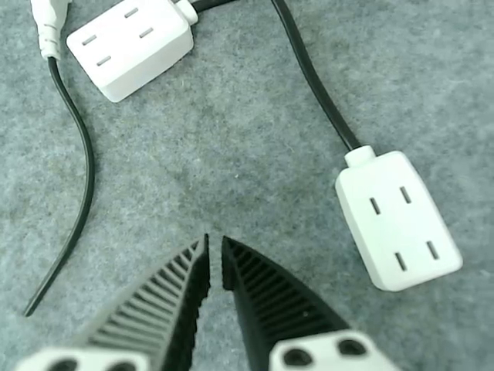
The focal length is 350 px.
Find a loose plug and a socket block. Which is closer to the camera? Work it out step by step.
Loose plug: pixel (49, 23), depth ≈ 17.5 cm
Socket block: pixel (397, 220), depth ≈ 13.2 cm
Compare the depths: 13.2 < 17.5
Closer to the camera: socket block
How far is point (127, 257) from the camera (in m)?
0.162
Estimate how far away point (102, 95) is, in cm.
18.2
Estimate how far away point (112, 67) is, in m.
0.165
